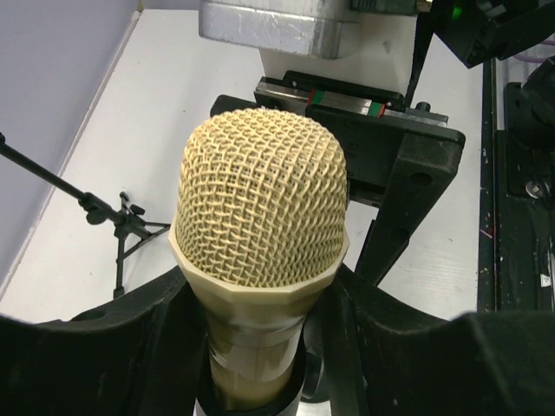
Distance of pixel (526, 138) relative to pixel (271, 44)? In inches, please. I'd say 21.4 inches.
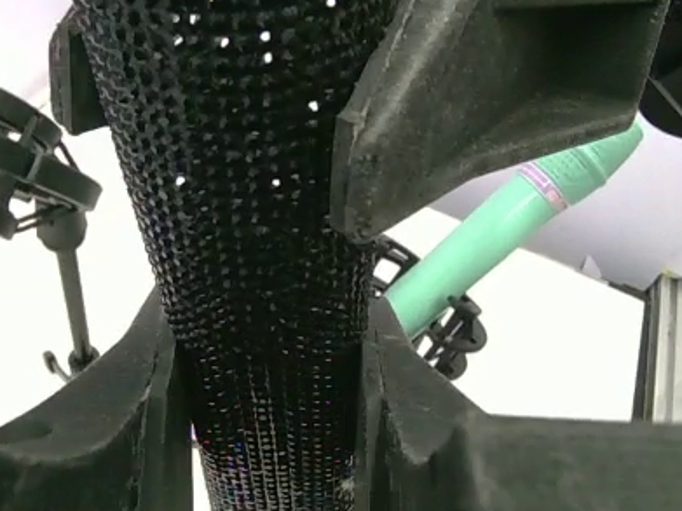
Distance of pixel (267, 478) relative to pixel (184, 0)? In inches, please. I'd say 3.5 inches.
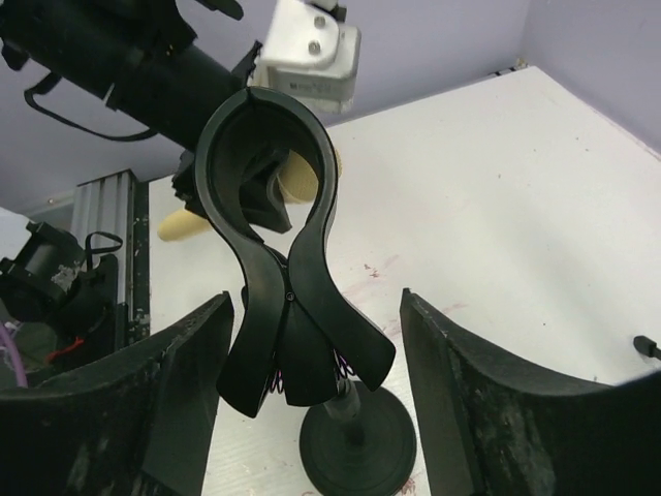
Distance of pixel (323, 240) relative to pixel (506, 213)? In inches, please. I'd say 18.4 inches.
